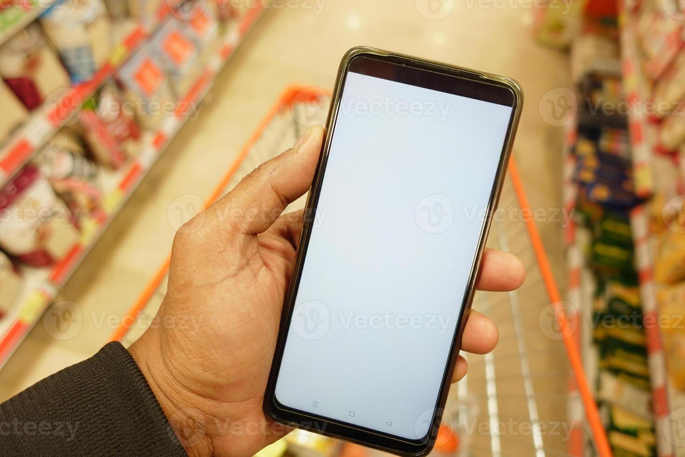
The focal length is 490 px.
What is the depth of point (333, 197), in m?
0.198
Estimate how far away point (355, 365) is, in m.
0.201
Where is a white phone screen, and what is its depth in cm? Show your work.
Location: (390, 252)
Edge pixels: (349, 423), (431, 91)
Size in the image = sqrt((431 - 349)^2 + (423 - 91)^2) = 342 px
Physical size: about 13.9 cm
Distance = focal length * physical size / size in the image = 490 * 13.9 / 342 = 19.9 cm
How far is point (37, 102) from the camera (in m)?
0.292
